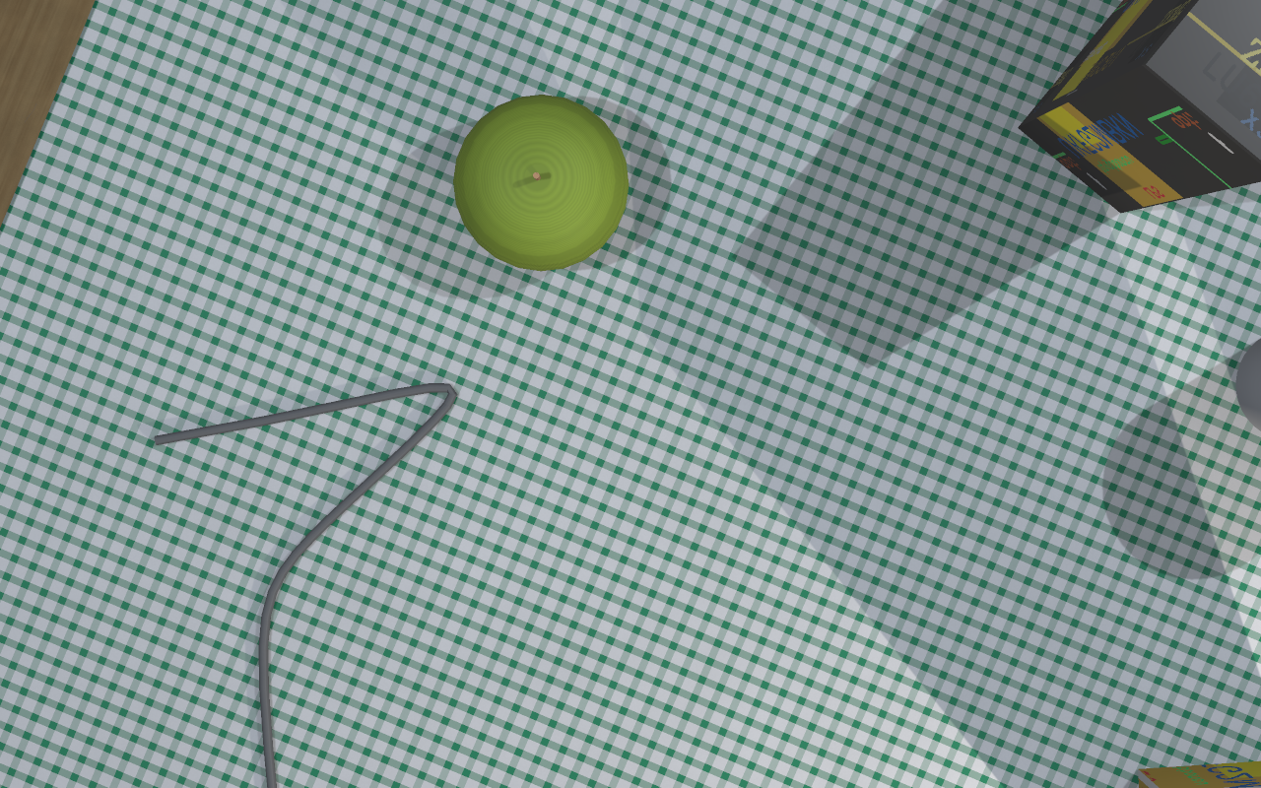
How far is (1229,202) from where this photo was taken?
835mm

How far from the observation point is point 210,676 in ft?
2.768

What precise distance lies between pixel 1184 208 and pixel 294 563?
0.417 m

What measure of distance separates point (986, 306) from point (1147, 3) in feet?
0.504

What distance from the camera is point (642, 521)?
0.841m

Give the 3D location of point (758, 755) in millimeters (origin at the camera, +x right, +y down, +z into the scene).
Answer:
(56, 159, 845)

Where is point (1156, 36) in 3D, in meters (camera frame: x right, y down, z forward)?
(0.177, -0.121, 0.649)

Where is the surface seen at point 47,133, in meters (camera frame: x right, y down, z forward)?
(-0.253, -0.113, 0.835)

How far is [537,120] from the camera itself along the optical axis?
2.539 ft

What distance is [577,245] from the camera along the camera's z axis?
0.784 meters

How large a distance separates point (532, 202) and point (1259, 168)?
0.281m

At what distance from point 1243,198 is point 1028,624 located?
0.208 m

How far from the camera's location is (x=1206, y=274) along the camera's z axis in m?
0.837

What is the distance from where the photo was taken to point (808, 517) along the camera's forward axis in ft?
2.758

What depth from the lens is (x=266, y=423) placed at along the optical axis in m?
0.836

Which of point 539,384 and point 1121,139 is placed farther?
point 539,384

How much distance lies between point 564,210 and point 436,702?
0.229m

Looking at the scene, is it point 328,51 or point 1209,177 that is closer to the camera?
point 1209,177

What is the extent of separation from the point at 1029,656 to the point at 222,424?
367 millimetres

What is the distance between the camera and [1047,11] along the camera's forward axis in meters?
0.832
